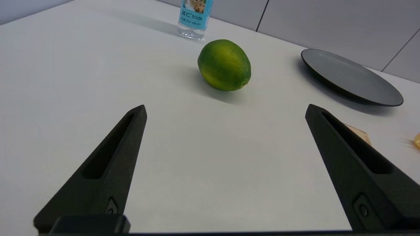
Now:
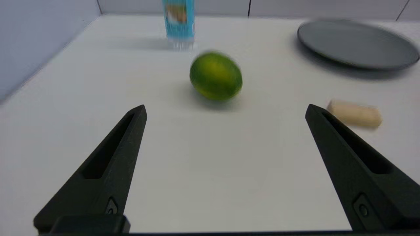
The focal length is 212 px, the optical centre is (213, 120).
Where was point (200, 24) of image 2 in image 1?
[212, 23]
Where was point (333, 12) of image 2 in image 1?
[332, 48]
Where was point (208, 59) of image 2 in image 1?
[221, 44]
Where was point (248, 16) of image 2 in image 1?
[255, 31]
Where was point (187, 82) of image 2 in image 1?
[194, 68]
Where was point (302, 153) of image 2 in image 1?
[298, 155]
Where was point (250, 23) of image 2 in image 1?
[258, 37]
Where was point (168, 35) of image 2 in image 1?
[180, 22]
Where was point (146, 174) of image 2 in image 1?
hidden
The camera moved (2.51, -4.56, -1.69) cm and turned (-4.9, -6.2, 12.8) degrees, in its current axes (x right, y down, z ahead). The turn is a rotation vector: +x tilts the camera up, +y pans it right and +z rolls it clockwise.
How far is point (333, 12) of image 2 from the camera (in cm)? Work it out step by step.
In image 1: (332, 48)
Lens distortion: small
Corrected for the turn = (332, 48) rotated by (4.9, 6.2, -12.8) degrees = (346, -9)
Shift in y = -9 - 12 = -21 px
Pixels from centre = -9 - 120 = -129 px
Depth = (focal length · move down - pixels from centre · move ahead) / shift = (212 · (-4.56) - (-129) · (-1.69)) / (-21) = (-966.72 - 218.01) / (-21) = -1184.73 / (-21) = 56.4 cm
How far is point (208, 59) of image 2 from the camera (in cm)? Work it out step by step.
In image 1: (221, 44)
Lens distortion: small
Corrected for the turn = (221, 44) rotated by (4.9, 6.2, -12.8) degrees = (225, 20)
Shift in y = 20 - 59 = -39 px
Pixels from centre = 20 - 120 = -100 px
Depth = (focal length · move down - pixels from centre · move ahead) / shift = (212 · (-4.56) - (-100) · (-1.69)) / (-39) = (-966.72 - 169) / (-39) = -1135.72 / (-39) = 29.1 cm
